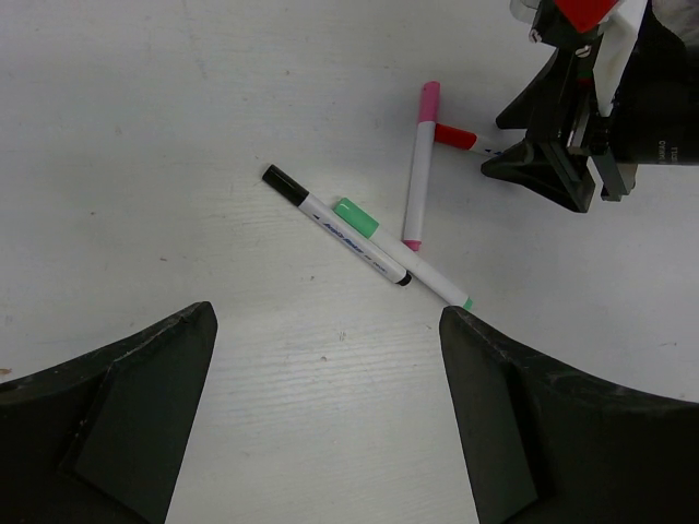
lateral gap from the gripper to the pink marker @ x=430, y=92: Right by 6.8 centimeters
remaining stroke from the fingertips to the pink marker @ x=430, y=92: 21.1 centimeters
